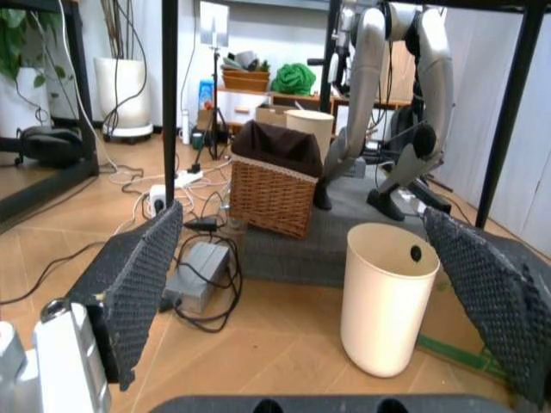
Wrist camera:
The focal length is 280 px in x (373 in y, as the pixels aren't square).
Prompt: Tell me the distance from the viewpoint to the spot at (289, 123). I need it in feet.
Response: 4.6 ft

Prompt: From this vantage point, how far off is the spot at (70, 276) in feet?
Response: 3.1 ft

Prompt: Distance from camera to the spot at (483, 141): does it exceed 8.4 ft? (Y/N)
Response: N

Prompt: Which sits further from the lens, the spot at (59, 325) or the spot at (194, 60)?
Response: the spot at (194, 60)

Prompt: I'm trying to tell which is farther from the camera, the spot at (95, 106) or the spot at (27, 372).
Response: the spot at (95, 106)

